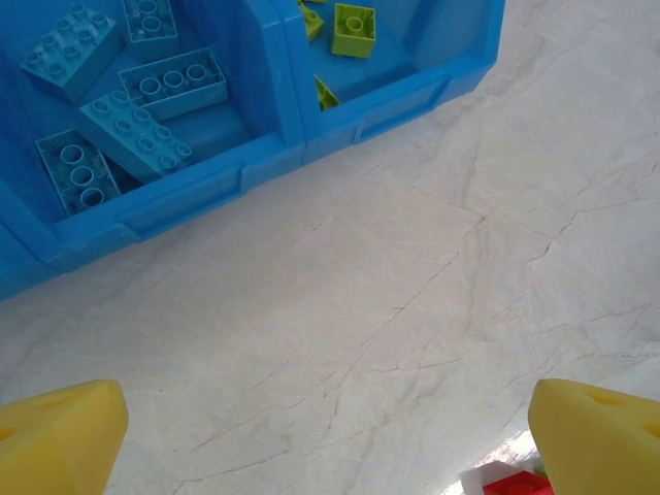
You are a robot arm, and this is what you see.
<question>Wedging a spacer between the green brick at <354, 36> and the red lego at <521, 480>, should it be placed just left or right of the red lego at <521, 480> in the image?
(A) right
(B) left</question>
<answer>B</answer>
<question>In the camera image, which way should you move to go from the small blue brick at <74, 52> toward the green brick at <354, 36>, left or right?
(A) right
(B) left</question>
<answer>A</answer>
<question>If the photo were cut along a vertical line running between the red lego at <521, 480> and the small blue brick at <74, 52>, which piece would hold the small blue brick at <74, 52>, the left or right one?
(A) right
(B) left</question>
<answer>B</answer>
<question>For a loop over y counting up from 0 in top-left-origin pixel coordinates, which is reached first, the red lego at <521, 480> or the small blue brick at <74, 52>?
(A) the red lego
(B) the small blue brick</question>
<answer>B</answer>
